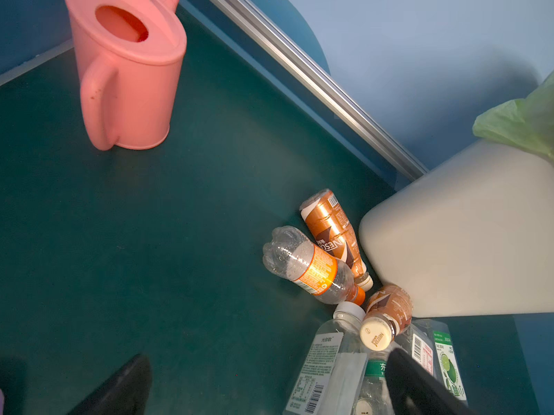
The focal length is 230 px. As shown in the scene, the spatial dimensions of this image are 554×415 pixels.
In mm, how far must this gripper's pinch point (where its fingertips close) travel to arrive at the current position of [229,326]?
187

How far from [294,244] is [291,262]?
21mm

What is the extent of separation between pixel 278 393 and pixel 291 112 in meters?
0.450

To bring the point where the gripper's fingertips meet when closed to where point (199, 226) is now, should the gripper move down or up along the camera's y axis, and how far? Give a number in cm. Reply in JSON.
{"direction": "up", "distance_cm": 3.4}

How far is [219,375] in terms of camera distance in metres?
0.230

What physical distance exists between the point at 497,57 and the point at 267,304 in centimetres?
48.7

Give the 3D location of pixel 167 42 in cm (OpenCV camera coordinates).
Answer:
(-10.3, -14.3, 22.1)

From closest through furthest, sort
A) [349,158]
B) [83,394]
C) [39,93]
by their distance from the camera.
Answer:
[83,394] → [39,93] → [349,158]

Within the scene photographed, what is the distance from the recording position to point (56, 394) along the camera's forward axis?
0.543 feet

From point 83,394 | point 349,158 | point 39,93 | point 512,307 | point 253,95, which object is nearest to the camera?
point 83,394

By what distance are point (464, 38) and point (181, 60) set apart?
0.416m

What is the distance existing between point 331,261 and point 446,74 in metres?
0.366

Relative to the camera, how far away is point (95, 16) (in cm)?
19.3

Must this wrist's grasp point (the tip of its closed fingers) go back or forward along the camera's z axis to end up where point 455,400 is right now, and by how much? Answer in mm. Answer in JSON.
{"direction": "back", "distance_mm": 26}

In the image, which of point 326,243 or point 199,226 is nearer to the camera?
point 199,226

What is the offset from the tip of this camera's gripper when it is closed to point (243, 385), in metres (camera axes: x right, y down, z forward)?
(-0.032, 0.123, 0.149)

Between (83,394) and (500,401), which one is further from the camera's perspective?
(500,401)

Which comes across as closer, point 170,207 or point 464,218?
point 170,207

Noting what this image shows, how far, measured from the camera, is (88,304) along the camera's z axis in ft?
0.654

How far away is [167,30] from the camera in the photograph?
224mm

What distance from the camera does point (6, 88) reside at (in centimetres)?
23.9

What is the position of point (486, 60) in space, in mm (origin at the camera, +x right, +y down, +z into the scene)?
(322, -212, 391)

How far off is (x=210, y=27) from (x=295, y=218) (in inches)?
15.00

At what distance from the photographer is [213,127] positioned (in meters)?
0.364

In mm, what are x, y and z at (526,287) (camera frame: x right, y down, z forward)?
(291, 88, 278)

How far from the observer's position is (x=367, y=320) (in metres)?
0.267

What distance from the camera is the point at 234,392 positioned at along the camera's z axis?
0.231 meters
